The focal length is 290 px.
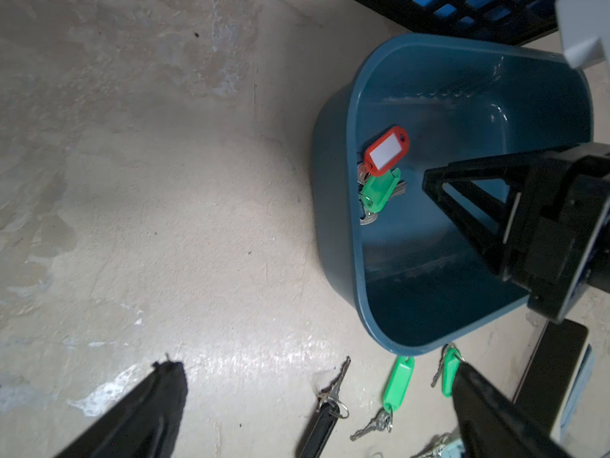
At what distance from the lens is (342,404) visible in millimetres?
233

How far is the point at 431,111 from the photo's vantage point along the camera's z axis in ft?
0.76

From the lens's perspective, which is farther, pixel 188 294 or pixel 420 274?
pixel 420 274

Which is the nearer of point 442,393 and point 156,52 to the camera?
point 156,52

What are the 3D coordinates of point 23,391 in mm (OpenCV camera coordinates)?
(-134, 72, 149)

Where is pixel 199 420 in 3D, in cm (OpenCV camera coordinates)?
(-6.4, 10.9, 18.7)

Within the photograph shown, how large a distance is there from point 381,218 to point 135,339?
0.569ft

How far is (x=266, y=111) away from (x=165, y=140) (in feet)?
0.20

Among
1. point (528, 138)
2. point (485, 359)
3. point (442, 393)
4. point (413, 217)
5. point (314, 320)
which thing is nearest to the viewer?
point (314, 320)

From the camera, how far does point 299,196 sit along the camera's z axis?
0.20 metres

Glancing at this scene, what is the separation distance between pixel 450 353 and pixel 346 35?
0.896 ft

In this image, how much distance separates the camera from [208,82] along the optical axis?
0.534 feet

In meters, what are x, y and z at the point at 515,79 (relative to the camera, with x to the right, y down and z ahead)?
(0.166, -0.110, 0.214)

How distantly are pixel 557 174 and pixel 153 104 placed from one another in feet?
0.66

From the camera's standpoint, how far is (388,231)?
227 mm

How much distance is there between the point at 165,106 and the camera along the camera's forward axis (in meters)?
0.16

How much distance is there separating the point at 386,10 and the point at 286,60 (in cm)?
8.7

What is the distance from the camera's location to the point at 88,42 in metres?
0.14

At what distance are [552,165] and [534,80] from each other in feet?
0.44

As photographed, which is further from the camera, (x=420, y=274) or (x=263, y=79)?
(x=420, y=274)

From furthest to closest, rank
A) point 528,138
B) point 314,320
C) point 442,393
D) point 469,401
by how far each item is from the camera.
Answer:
1. point 442,393
2. point 528,138
3. point 314,320
4. point 469,401

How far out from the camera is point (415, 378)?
10.42 inches

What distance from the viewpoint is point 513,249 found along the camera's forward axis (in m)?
0.15
